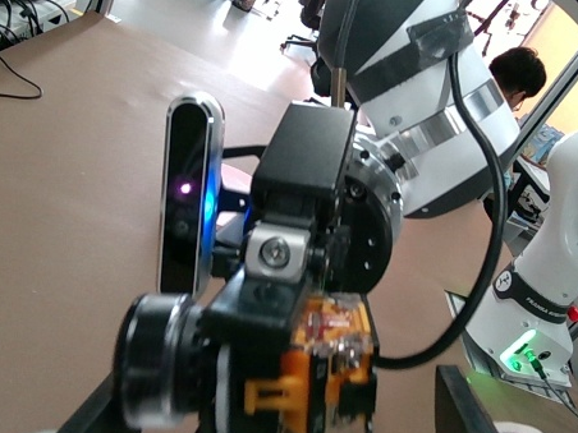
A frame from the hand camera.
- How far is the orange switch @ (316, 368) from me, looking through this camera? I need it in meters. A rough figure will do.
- 0.15 m
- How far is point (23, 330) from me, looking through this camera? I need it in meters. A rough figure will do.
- 0.53 m
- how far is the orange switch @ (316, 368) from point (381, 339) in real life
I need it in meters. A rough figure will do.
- 0.66 m
